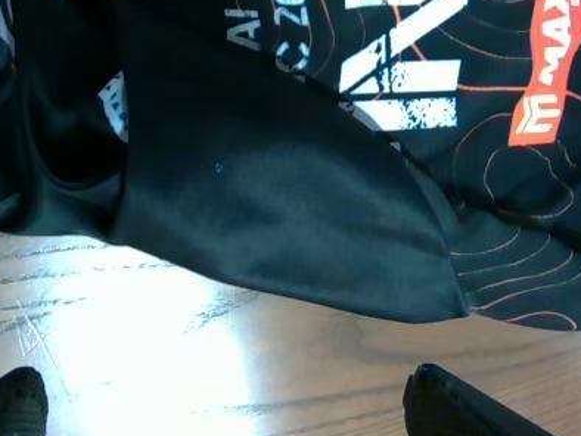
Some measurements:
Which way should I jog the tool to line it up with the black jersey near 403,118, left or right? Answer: Right.
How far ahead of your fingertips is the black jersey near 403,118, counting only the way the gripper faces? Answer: Approx. 10.9 centimetres.
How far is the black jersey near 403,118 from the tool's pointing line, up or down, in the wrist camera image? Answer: 2.8 centimetres up.
